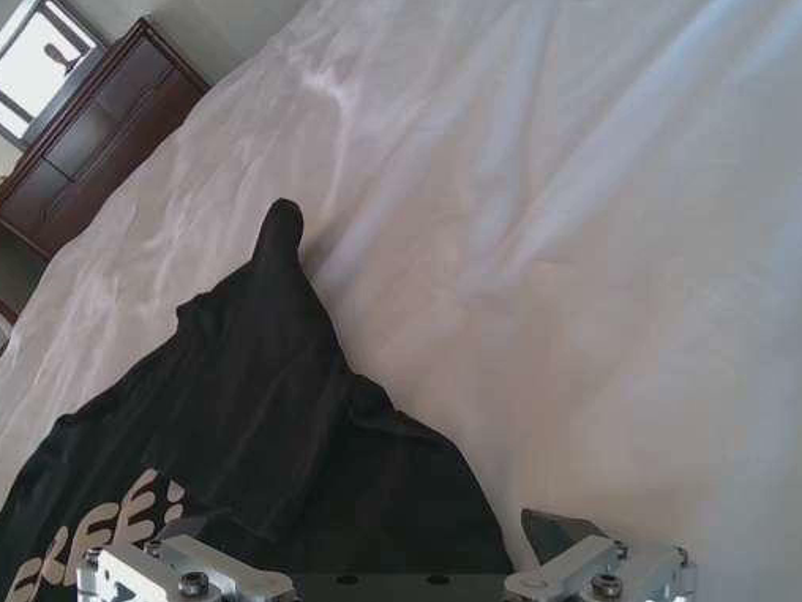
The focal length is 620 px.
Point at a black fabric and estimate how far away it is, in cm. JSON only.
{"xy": [245, 425], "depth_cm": 35.7}
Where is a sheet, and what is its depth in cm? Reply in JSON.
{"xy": [581, 207], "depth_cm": 26.9}
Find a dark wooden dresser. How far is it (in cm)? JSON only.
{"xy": [139, 94], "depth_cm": 263.3}
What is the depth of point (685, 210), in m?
0.227
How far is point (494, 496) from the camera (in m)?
0.222
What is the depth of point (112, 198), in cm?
140.5
